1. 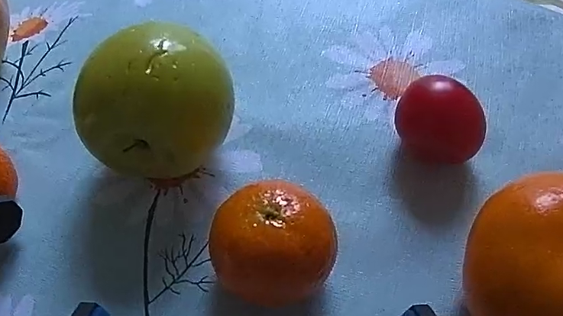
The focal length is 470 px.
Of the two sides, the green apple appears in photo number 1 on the left.
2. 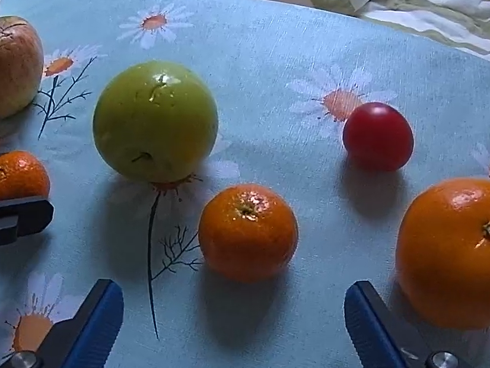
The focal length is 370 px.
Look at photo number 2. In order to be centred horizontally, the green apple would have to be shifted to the right.
